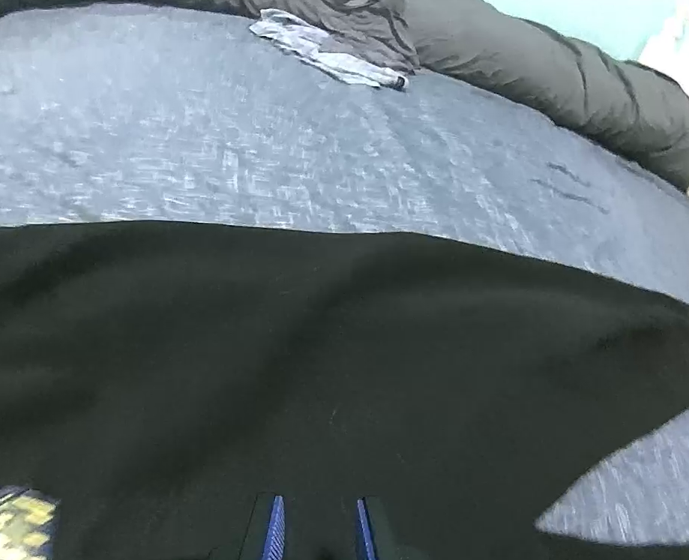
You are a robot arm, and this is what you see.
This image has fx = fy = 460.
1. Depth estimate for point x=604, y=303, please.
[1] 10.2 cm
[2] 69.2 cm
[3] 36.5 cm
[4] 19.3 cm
3
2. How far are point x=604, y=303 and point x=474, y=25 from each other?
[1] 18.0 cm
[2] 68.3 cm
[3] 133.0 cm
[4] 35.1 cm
2
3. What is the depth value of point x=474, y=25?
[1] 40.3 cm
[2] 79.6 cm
2
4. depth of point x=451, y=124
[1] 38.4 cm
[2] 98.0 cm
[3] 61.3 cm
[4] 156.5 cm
3
